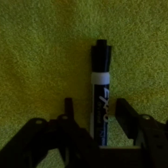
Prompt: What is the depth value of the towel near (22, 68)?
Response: Roughly 16.6cm.

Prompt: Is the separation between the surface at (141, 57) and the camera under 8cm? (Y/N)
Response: N

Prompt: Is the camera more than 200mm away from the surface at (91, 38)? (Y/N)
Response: N

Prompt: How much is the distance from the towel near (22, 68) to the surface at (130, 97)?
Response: Approximately 11.0cm.

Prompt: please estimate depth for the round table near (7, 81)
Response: It's roughly 16.8cm from the lens.

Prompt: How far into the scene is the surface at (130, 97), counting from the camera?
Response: It's roughly 17.5cm from the lens.

